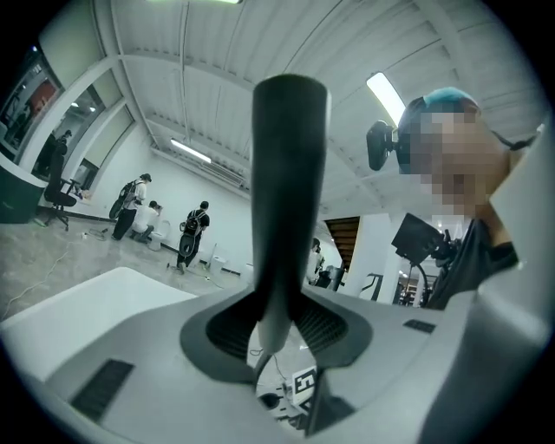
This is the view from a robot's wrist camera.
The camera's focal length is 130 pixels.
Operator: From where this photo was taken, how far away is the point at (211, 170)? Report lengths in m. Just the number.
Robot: 3.24
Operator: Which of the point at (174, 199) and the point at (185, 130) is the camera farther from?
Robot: point at (174, 199)
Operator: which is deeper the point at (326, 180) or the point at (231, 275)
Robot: point at (231, 275)
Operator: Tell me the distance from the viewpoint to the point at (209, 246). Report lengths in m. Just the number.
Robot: 3.61
